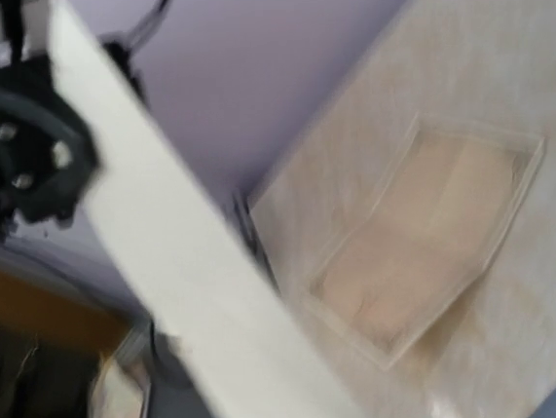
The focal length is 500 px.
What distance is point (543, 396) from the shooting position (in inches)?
13.54

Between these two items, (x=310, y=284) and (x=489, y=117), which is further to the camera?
(x=310, y=284)

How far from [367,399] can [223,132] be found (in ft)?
1.585

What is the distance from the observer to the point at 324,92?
0.795 m

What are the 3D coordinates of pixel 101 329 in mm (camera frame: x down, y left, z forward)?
(442, 648, 1739)

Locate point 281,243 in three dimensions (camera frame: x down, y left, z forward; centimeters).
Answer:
(4.9, -0.6, 71.5)

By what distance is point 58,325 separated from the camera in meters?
1.661

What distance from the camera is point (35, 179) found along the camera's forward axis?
19.1 cm

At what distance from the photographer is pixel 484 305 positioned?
1.387 ft

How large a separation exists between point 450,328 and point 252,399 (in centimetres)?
34.2

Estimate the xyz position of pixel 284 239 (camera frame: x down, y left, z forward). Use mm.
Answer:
(43, -10, 714)

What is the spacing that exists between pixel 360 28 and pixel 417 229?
1.238 feet

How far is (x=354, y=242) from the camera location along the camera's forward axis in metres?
0.570

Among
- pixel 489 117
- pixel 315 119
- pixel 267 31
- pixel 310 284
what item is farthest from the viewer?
pixel 315 119

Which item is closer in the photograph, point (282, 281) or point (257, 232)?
point (282, 281)

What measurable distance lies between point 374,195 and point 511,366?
11.00 inches

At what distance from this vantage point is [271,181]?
814mm

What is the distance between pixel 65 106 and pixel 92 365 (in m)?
3.614

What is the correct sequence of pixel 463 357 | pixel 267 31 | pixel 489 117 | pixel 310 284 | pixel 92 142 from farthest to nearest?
pixel 267 31
pixel 310 284
pixel 489 117
pixel 463 357
pixel 92 142

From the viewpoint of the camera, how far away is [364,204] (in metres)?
0.610

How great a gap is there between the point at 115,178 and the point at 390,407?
39.2 cm

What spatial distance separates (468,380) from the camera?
40.2 cm

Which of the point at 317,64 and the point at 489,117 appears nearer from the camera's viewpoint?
the point at 489,117
